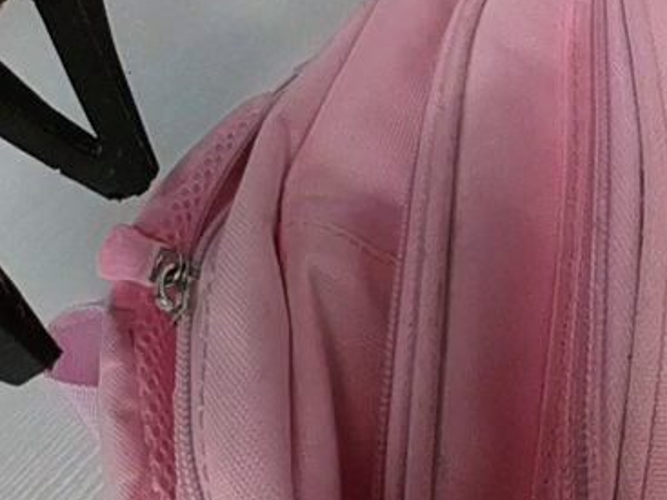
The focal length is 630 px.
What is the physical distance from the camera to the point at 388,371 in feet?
0.347

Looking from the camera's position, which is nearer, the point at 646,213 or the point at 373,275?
the point at 646,213

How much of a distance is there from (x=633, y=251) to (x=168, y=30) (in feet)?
0.765

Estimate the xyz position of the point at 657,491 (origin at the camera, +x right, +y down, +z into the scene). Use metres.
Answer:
(0.050, 0.036, 0.082)

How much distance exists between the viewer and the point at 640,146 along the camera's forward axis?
4.12 inches

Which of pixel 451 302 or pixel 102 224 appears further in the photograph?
pixel 102 224

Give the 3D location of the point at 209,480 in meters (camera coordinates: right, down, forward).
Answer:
(-0.020, 0.037, 0.095)

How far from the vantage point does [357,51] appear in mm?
145

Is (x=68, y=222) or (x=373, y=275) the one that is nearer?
(x=373, y=275)

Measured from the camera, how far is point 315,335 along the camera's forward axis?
0.107 metres

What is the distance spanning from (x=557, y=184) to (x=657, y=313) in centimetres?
3.6

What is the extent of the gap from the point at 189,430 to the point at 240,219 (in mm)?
41

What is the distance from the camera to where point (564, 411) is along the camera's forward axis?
0.310 feet

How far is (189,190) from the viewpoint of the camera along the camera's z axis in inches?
6.06

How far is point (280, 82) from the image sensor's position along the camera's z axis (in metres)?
0.255

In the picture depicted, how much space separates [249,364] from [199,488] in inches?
0.90

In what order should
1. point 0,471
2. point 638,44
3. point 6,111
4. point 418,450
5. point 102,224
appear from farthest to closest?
point 102,224, point 0,471, point 6,111, point 638,44, point 418,450

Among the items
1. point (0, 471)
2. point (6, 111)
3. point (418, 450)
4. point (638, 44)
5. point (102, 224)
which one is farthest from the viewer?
point (102, 224)

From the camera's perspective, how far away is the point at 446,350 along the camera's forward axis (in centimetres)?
10.2

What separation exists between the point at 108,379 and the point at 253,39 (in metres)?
0.181

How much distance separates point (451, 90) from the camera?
13.0 centimetres

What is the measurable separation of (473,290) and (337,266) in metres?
0.026

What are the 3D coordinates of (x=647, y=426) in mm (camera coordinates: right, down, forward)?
(48, 27, 85)
